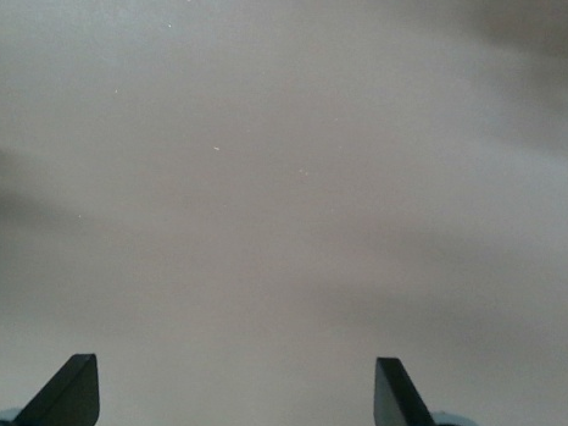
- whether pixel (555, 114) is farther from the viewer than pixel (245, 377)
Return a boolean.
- False
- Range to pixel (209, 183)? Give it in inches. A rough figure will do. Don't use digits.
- Twenty-two inches
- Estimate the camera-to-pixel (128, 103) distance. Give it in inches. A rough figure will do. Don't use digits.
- Twenty-one inches
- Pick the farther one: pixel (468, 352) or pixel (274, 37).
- Pixel (468, 352)
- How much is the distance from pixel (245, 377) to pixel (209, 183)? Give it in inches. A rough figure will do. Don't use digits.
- Ten inches
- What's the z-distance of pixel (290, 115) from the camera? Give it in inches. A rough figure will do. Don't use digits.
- Twenty-one inches
